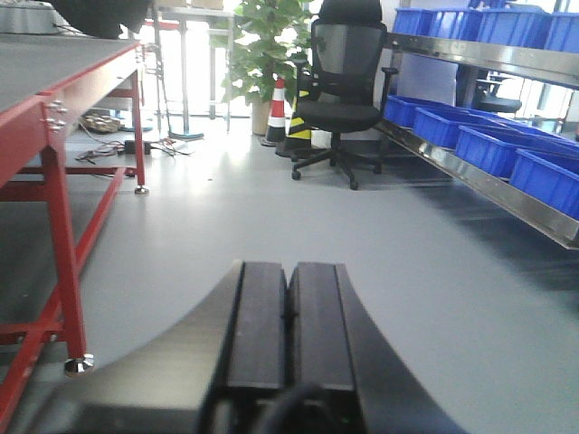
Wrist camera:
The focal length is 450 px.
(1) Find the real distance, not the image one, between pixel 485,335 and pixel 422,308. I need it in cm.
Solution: 22 centimetres
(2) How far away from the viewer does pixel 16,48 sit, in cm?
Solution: 191 centimetres
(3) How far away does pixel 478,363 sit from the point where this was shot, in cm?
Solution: 143 centimetres
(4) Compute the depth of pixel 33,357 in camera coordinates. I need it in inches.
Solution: 47 inches
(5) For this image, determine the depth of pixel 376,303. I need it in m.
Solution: 1.69 metres
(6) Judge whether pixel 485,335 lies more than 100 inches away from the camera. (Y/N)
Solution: N
